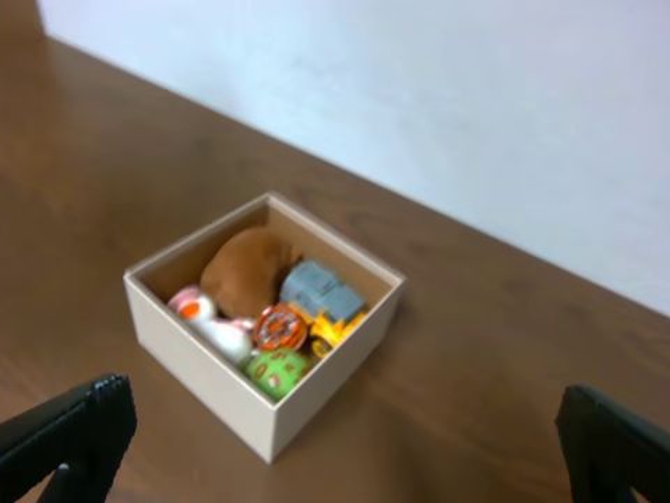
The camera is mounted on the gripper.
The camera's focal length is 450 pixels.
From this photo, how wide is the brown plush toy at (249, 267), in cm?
The brown plush toy at (249, 267): about 7.5 cm.
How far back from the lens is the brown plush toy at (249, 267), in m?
I'd say 0.459 m.
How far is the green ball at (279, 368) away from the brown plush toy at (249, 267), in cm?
Roughly 11.4 cm.
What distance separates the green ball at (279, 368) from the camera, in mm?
It's 395 mm away.
